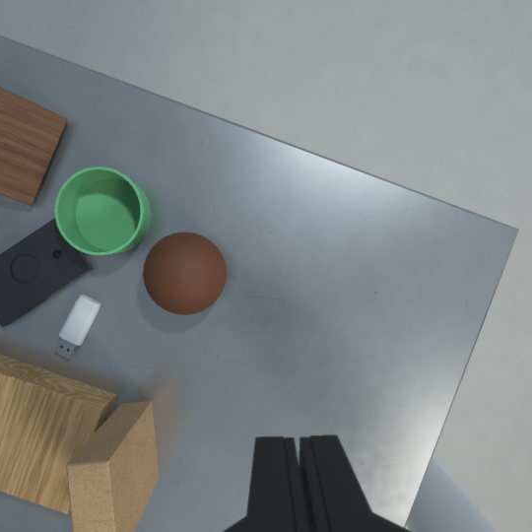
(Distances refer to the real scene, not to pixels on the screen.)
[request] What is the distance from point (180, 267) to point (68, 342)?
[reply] approximately 11.6 cm
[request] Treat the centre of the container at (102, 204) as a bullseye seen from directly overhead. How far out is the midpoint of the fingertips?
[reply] approximately 13.4 cm
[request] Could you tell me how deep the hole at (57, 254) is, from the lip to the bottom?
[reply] approximately 0.6 cm
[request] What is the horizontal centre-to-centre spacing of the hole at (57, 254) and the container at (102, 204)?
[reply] approximately 4.8 cm
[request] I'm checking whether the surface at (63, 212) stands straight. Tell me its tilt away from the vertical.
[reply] approximately 2 deg
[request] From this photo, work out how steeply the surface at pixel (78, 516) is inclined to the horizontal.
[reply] approximately 0 deg
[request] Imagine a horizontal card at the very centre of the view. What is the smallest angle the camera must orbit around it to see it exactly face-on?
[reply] approximately 2 deg
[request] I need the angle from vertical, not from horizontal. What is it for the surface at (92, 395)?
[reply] approximately 0 deg
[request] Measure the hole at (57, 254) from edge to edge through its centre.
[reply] approximately 0.7 cm
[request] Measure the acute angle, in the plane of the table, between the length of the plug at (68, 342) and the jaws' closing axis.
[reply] approximately 62 deg
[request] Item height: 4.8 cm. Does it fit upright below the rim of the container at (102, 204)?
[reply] nope
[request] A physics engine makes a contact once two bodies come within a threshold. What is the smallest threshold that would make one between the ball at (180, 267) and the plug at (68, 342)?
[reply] approximately 4.4 cm
